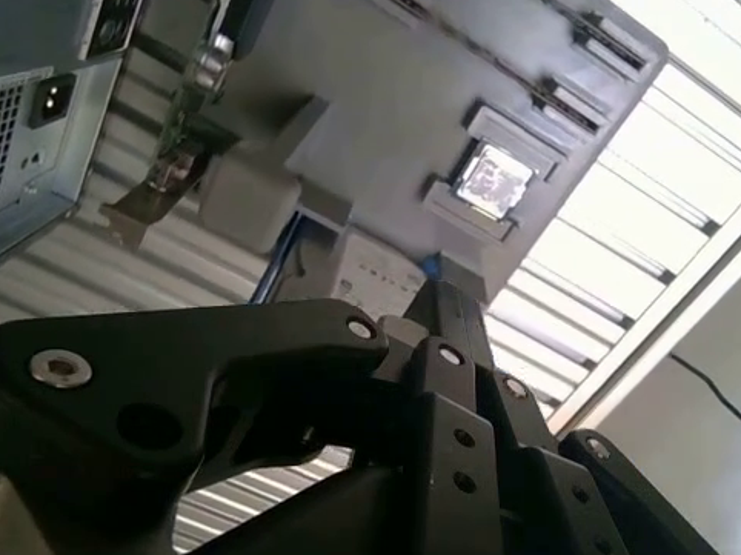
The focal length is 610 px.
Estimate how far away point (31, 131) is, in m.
0.291
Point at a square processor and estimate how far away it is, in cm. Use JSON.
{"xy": [492, 183], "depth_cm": 33.7}
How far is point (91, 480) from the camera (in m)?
0.065
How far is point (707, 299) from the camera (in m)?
0.393
